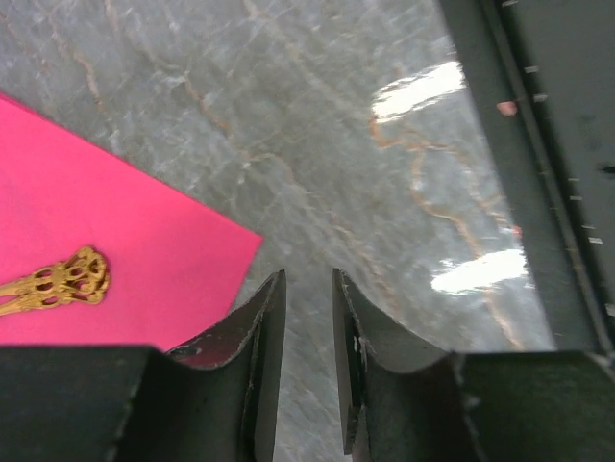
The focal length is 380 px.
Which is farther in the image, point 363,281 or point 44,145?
point 44,145

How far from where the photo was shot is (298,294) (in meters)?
0.180

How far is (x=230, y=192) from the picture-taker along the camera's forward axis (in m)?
0.182

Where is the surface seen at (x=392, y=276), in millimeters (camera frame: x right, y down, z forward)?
(36, 20, 169)

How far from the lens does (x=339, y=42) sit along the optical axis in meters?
0.162

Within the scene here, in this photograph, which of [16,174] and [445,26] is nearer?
[445,26]

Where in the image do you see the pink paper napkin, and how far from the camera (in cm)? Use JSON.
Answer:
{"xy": [115, 221], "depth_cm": 19.6}

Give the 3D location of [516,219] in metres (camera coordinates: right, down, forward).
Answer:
(0.084, -0.005, 0.155)

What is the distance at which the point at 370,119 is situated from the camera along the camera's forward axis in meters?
0.163

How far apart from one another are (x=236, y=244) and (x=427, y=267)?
89 millimetres

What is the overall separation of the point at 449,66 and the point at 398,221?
6.7 centimetres

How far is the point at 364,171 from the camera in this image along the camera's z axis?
0.166 m

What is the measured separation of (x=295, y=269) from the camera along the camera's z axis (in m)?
0.179

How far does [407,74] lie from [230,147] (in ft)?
0.283

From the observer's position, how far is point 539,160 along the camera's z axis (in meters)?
0.150

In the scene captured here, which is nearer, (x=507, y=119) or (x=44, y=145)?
(x=507, y=119)

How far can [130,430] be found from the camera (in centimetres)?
3.4

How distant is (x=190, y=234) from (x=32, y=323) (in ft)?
0.391
